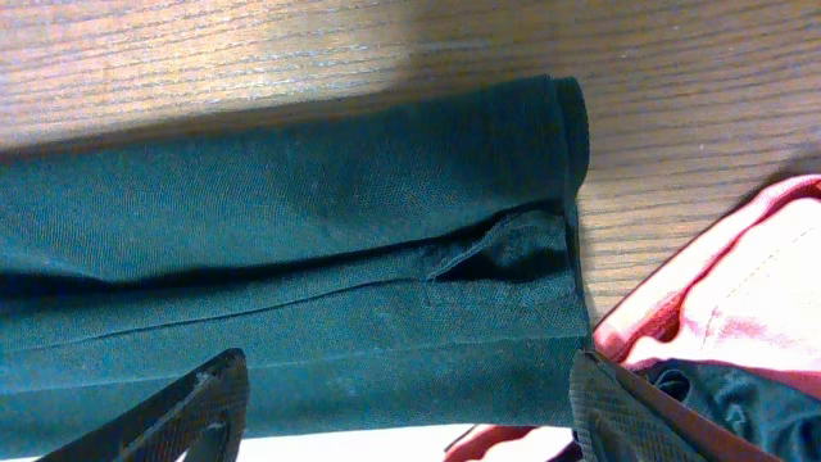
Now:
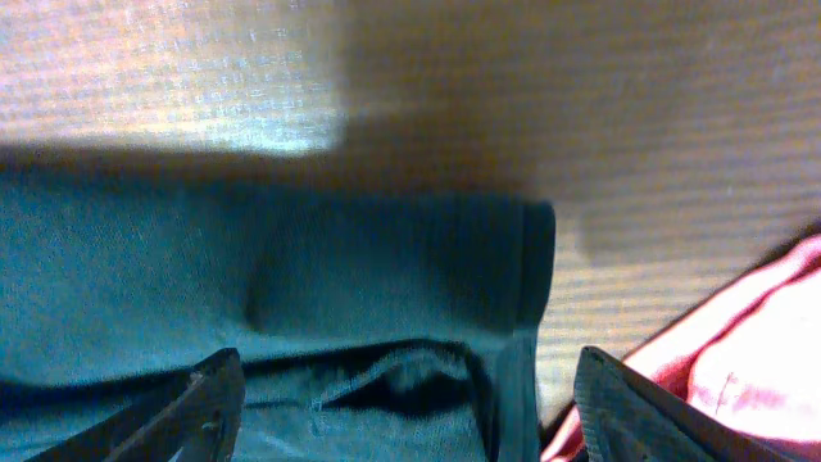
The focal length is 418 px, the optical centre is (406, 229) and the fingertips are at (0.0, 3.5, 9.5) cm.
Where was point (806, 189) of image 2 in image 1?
[770, 145]
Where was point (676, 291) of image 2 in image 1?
[665, 236]
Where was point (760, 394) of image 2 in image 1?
[741, 325]
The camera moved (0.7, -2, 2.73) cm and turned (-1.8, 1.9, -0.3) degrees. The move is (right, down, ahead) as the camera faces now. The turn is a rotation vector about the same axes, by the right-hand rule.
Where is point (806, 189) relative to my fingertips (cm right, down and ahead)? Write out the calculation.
In image 1: (770, 145)
Lens distortion: small
Corrected for the turn = (770, 145) rotated by (1.8, -1.9, 0.3) degrees = (749, 136)
Parallax in x = 749 − 806 = -57 px
Pixels from centre = 749 − 406 = 343 px
Depth = (focal length × move right − pixels from centre × move ahead) / parallax = (418 × 0.7 − 343 × 2.73) / (-57) = (292.6 − 936.39) / (-57) = -643.79 / (-57) = 11.3 cm
Right of the camera = (x − centre x) × depth / focal length = (806 − 406) × 11.3 / 418 = 10.8 cm
Down from the camera = (y − centre y) × depth / focal length = (189 − 229) × 11.3 / 418 = -1.1 cm
Offset = (right, down, depth) − fingertips = (10.8, -1.1, 11.3) − (0.0, 3.5, 9.5) = (10.8, -4.6, 1.8) cm
If I closed now, would that point be between the fingertips? no
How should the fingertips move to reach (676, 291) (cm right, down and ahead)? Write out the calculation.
In image 1: (665, 236)
Lens distortion: small
Corrected for the turn = (665, 236) rotated by (1.8, -1.9, 0.3) degrees = (646, 224)
Parallax in y = 224 − 291 = -67 px
Pixels from centre = 224 − 229 = -5 px
Depth = (focal length × move down − pixels from centre × move ahead) / parallax = (418 × (-2) − (-5) × 2.73) / (-67) = (-836 − (-13.65)) / (-67) = -822.35 / (-67) = 12.3 cm
Right of the camera = (x − centre x) × depth / focal length = (676 − 406) × 12.3 / 418 = 7.9 cm
Down from the camera = (y − centre y) × depth / focal length = (291 − 229) × 12.3 / 418 = 1.8 cm
Offset = (right, down, depth) − fingertips = (7.9, 1.8, 12.3) − (0.0, 3.5, 9.5) = (7.9, -1.7, 2.8) cm
If I closed now, would that point be between the fingertips? no
